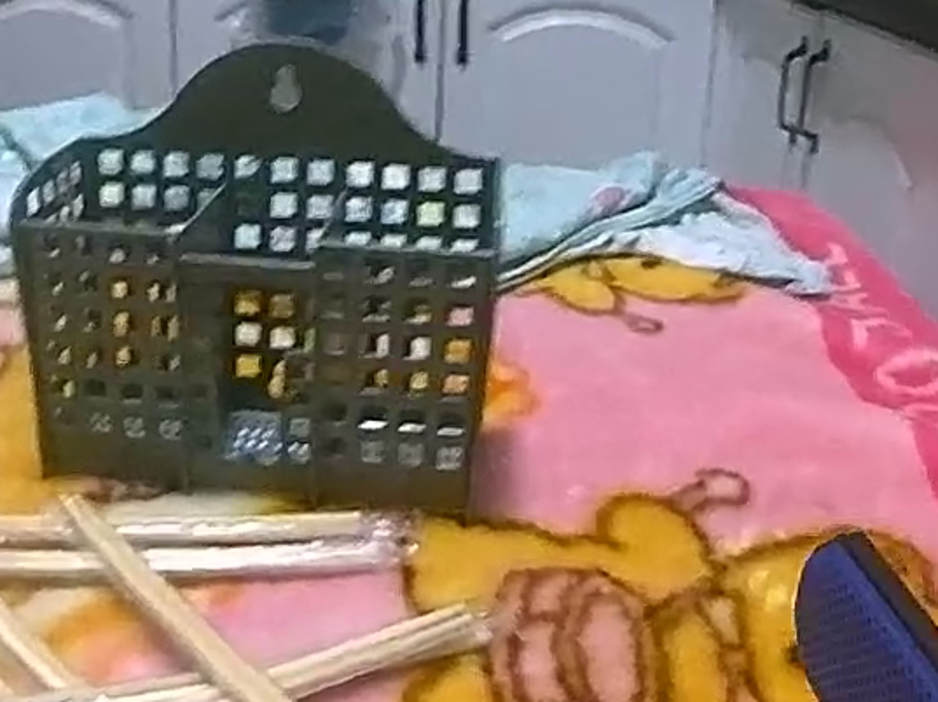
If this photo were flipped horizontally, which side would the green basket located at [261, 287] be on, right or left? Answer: Right.
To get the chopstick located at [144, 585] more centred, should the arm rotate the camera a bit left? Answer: Yes.
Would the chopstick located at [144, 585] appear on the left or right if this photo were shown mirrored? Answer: Right.
